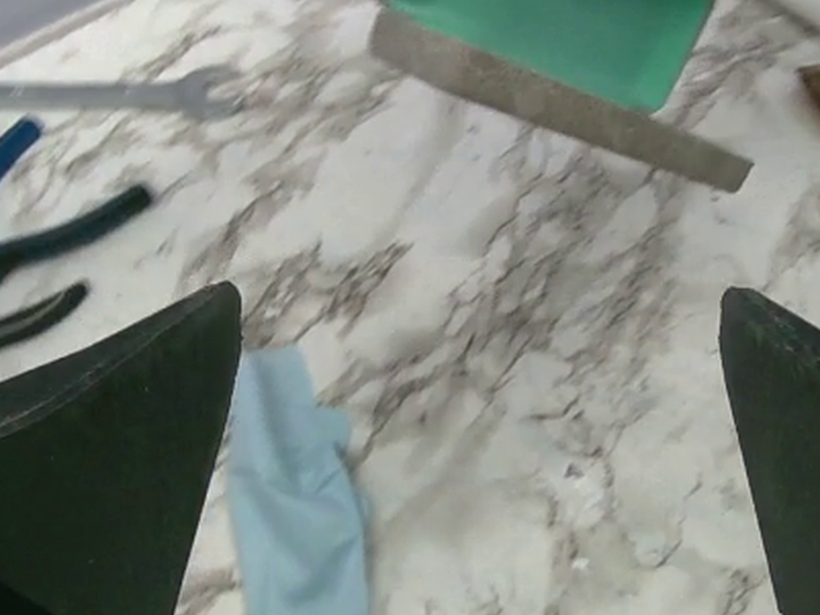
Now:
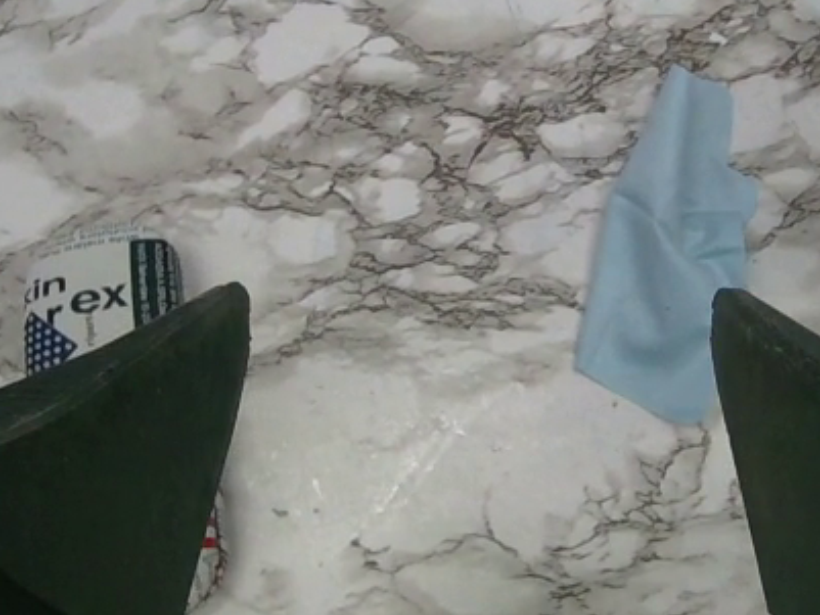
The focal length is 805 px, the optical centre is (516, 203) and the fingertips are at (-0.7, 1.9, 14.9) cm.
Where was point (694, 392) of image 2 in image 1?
[354, 600]
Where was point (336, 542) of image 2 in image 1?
out of view
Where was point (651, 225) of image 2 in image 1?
[262, 486]
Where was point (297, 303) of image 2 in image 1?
out of view
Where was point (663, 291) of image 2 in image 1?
[295, 533]
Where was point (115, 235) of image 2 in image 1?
out of view
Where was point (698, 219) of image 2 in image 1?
[306, 461]
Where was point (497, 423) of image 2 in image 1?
out of view
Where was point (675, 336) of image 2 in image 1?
[320, 563]
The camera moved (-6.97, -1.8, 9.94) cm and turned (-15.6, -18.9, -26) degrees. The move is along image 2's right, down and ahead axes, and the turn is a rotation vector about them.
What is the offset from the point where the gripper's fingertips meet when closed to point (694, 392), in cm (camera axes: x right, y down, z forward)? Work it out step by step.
In image 1: (354, 600)
Lens distortion: small
Without the rotation = (354, 600) rotated by (15.6, 18.9, 26) degrees = (523, 310)
Disparity in x = 523 - 694 = -171 px
Pixels from centre = 523 - 516 = 7 px
Depth = (focal length × move right - pixels from centre × move ahead) / disparity = (805 × (-6.97) - 7 × 9.94) / (-171) = (-5610.85 - 69.58) / (-171) = -5680.43 / (-171) = 33.2 cm
Right of the camera = (x - centre x) × depth / focal length = (694 - 516) × 33.2 / 805 = 7.3 cm
Down from the camera = (y - centre y) × depth / focal length = (392 - 203) × 33.2 / 805 = 7.8 cm
From the fingertips = (right, down, depth) - fingertips = (7.3, 7.8, 33.2) - (-0.7, 1.9, 14.9) = (8.0, 5.9, 18.3) cm
Would closing now pinch that exact spot? no
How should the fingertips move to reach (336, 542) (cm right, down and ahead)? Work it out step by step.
In image 1: out of view, so can't triangulate
Depth ≈ 31.7 cm
Right of the camera ≈ -7.1 cm
Down from the camera ≈ 13.5 cm
From the fingertips = (right, down, depth) - fingertips = (-7.1, 13.5, 31.7) - (-0.7, 1.9, 14.9) = (-6.4, 11.6, 16.8) cm
Would closing now pinch that exact spot? no
